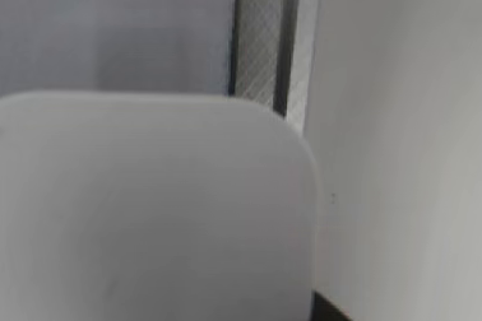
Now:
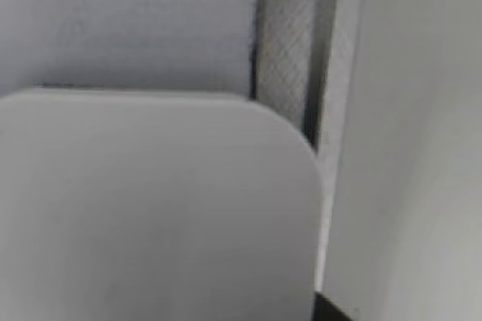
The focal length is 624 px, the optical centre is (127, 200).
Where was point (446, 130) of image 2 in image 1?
[413, 29]
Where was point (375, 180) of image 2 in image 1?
[350, 76]
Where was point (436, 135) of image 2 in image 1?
[404, 34]
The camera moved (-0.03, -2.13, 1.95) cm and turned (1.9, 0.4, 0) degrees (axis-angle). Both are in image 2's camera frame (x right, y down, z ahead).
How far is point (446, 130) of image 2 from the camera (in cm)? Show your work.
In image 1: (413, 29)
Lens distortion: small
Corrected for the turn = (413, 29) rotated by (-1.9, -0.4, 0) degrees = (405, 52)
Shift in y = 52 - 130 = -78 px
Pixels from centre = 52 - 200 = -148 px
Depth = (focal length · move down - pixels from centre · move ahead) / shift = (624 · (-2.13) - (-148) · 1.95) / (-78) = (-1329.12 - (-288.6)) / (-78) = -1040.52 / (-78) = 13.3 cm
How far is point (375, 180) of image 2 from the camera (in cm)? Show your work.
In image 1: (350, 76)
Lens distortion: small
Corrected for the turn = (350, 76) rotated by (-1.9, -0.4, 0) degrees = (344, 98)
Shift in y = 98 - 180 = -82 px
Pixels from centre = 98 - 200 = -102 px
Depth = (focal length · move down - pixels from centre · move ahead) / shift = (624 · (-2.13) - (-102) · 1.95) / (-82) = (-1329.12 - (-198.9)) / (-82) = -1130.22 / (-82) = 13.8 cm
